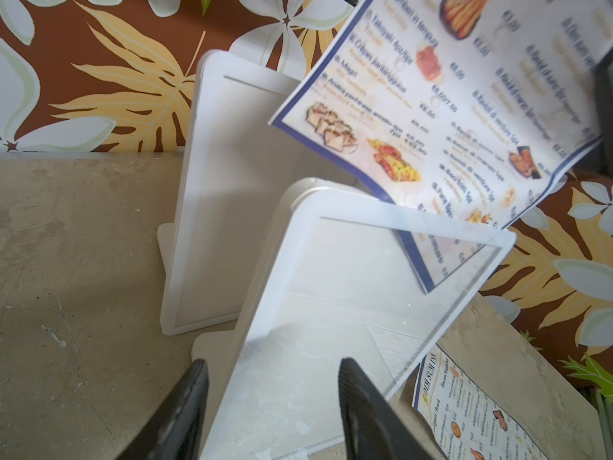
<question>How much space is there between your fingertips and the held menu at x=440, y=119 (centimetres)?</question>
<answer>14.0</answer>
